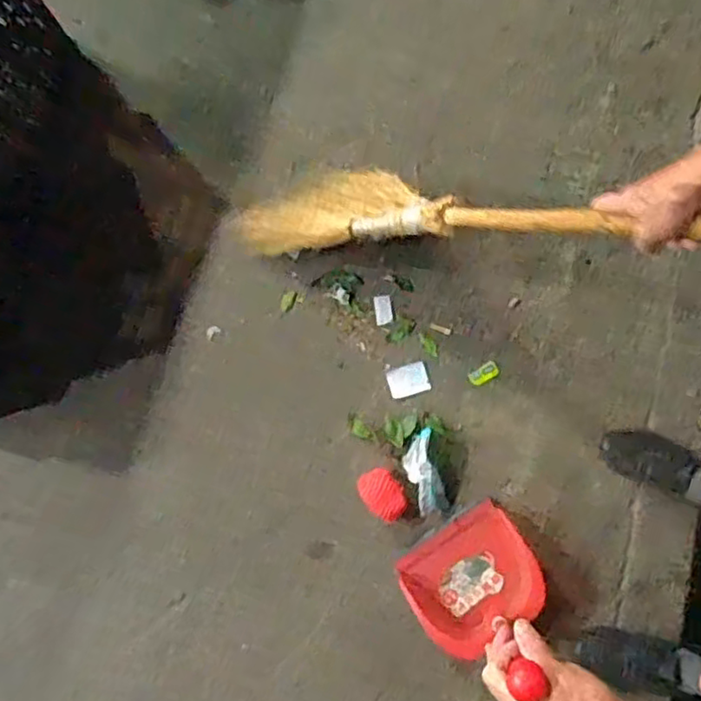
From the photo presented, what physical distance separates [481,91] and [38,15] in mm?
1002

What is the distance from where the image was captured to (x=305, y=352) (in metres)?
1.410

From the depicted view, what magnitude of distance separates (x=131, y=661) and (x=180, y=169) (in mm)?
1078

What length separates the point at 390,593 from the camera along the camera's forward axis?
4.240 feet

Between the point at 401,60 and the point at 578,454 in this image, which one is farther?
the point at 401,60

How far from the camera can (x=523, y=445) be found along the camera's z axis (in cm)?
133.0

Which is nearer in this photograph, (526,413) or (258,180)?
(526,413)

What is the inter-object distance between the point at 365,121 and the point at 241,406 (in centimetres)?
74.3

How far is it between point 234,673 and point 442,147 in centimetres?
124.2

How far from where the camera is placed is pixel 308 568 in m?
1.324

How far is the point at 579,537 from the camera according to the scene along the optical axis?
4.157 feet

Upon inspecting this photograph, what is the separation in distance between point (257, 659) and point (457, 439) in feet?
1.945

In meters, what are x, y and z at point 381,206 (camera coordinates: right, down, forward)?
(0.063, -0.284, 1.267)

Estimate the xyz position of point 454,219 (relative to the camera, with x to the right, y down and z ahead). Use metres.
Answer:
(0.170, -0.212, 1.032)

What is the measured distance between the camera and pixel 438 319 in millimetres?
1400

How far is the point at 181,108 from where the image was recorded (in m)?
1.574

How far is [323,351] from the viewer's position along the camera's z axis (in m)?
1.413

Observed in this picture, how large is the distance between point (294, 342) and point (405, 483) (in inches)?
15.27

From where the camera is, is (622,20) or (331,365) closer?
(331,365)

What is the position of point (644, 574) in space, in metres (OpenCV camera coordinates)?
(0.588, 0.450, 1.234)

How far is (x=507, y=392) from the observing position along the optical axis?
1.355 meters
